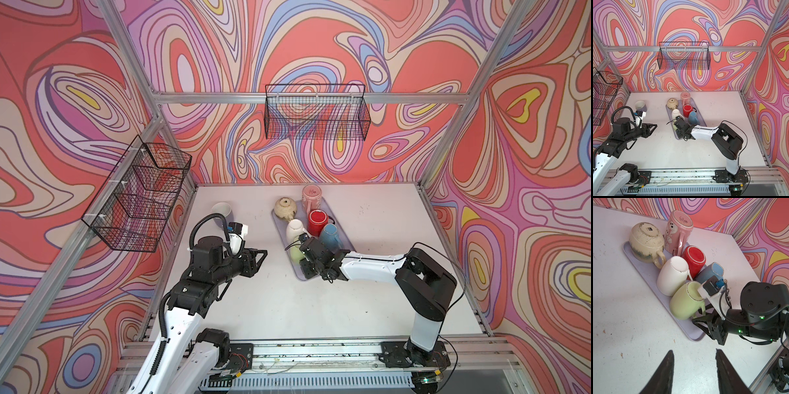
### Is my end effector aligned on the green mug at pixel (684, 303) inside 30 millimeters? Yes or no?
no

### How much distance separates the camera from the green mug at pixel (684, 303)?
About 281 millimeters from the camera.

